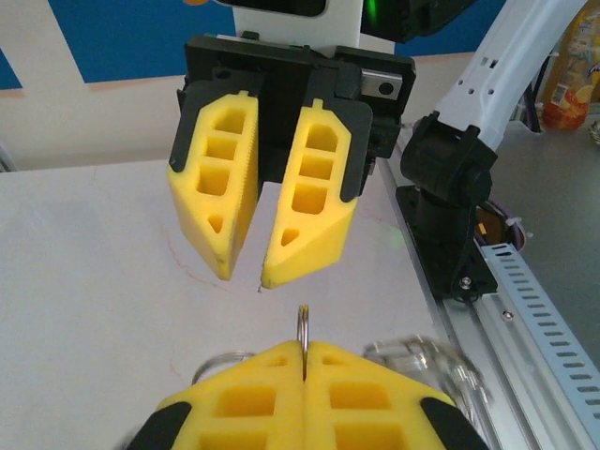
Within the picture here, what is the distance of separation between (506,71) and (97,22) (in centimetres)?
59.9

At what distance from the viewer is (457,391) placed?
32.2cm

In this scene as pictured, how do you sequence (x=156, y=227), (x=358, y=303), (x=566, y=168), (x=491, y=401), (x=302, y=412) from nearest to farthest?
1. (x=302, y=412)
2. (x=491, y=401)
3. (x=358, y=303)
4. (x=156, y=227)
5. (x=566, y=168)

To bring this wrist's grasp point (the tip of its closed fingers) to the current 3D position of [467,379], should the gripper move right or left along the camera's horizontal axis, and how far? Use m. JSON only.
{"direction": "right", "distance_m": 0.149}

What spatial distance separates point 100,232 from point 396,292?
16.17 inches

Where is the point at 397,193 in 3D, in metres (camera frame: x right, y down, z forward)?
(0.139, -0.044, 0.532)

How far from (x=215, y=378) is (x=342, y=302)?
34.1 cm

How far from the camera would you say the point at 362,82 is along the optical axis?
0.494ft

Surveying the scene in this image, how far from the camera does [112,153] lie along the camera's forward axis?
72.2 cm

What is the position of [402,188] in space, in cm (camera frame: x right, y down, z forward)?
(14.8, -5.2, 53.6)

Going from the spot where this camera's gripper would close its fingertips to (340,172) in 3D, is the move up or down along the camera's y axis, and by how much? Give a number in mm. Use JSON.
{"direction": "up", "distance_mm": 52}

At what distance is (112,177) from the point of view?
0.63 metres

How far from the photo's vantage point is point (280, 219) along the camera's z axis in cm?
11.7

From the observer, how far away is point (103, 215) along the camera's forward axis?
1.809 ft

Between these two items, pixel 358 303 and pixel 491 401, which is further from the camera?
pixel 358 303

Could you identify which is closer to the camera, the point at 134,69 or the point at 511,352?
the point at 511,352

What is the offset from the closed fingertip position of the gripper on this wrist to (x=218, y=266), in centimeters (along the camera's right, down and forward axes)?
(-2.7, -2.2, 2.2)

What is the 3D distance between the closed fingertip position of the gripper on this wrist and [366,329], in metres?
0.30

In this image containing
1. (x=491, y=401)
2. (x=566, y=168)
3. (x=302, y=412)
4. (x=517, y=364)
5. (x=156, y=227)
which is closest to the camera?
(x=302, y=412)

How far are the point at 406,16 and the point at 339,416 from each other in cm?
22.0

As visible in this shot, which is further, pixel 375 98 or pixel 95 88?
pixel 95 88

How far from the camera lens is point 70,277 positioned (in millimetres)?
459

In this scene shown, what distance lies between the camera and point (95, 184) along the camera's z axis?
0.62 meters

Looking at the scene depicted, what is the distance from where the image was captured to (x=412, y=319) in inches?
14.99

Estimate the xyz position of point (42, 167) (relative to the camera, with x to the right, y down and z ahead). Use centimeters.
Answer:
(-52.0, -11.5, 73.6)

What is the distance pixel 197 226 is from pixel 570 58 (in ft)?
2.39

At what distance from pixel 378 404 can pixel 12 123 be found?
33.46 inches
